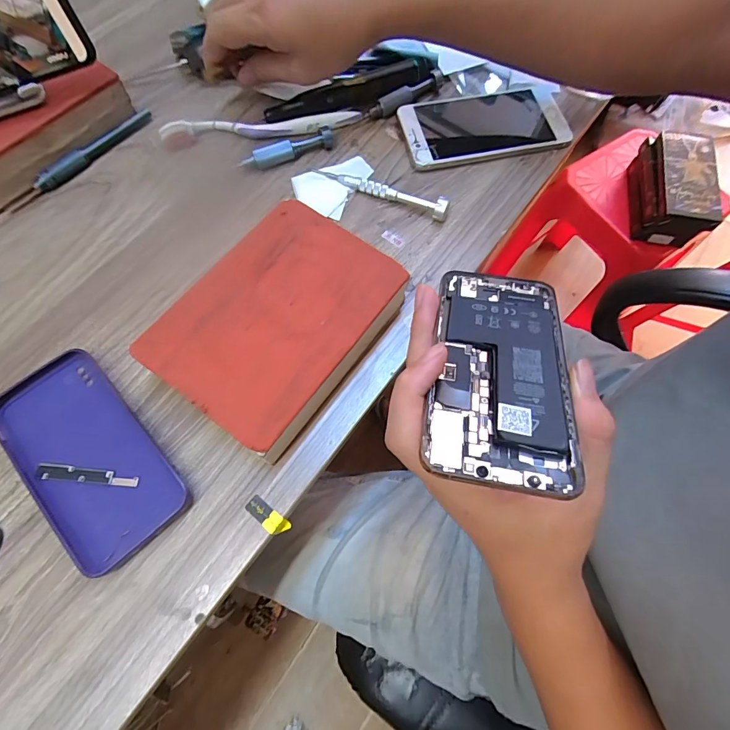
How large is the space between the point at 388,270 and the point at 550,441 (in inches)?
6.25

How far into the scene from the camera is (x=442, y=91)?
39.5cm

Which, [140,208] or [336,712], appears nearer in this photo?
[140,208]

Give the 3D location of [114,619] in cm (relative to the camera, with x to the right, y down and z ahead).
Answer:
(-14.9, 15.1, 23.7)

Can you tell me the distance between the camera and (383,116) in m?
0.381

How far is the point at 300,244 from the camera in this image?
0.929ft

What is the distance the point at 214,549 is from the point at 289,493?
5.7 cm

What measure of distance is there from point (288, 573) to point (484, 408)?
0.321 m

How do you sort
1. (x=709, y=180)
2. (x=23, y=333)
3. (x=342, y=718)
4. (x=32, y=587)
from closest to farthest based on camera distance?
(x=32, y=587), (x=23, y=333), (x=709, y=180), (x=342, y=718)

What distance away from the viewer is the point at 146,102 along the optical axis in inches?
15.66

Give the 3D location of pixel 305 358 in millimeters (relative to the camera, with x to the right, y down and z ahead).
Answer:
(-38, -4, 257)

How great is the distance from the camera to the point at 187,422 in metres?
0.279

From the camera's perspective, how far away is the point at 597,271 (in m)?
1.144

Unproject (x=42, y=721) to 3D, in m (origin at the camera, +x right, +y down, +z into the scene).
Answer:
(-0.177, 0.196, 0.219)

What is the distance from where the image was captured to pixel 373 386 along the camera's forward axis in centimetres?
29.4

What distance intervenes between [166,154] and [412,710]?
611mm

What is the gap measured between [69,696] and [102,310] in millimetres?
246

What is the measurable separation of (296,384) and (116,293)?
0.179 meters

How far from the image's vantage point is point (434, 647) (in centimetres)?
36.3

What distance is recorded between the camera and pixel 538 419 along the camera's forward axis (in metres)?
0.186

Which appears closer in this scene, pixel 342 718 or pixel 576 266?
pixel 342 718

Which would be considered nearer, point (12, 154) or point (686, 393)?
point (686, 393)

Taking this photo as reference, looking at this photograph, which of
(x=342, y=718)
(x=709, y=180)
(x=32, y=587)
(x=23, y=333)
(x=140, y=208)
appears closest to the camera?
(x=32, y=587)
